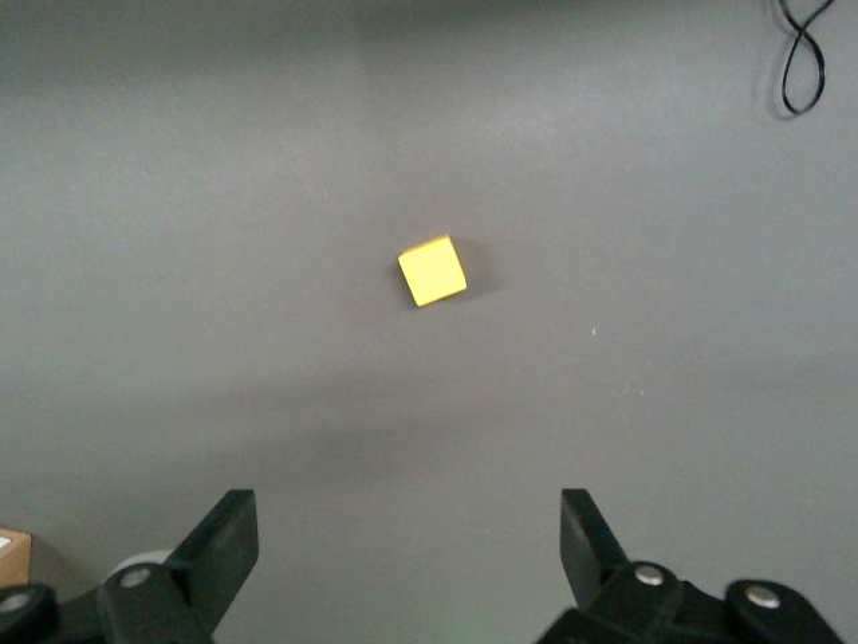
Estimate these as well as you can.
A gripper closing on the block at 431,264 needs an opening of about 5 cm.
